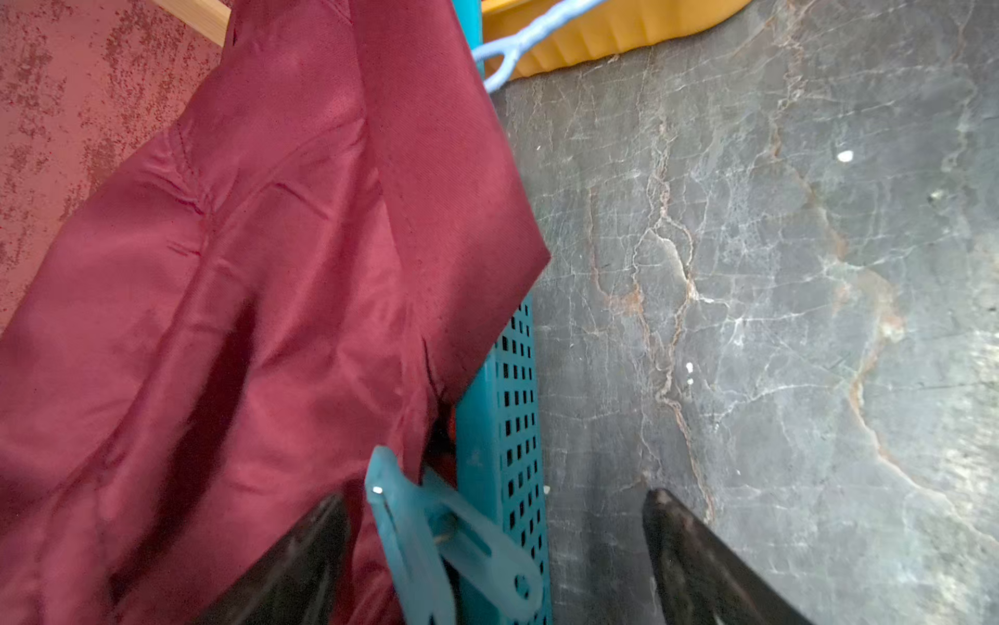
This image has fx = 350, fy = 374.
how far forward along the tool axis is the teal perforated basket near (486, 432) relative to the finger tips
1.0 centimeters in the pointing direction.
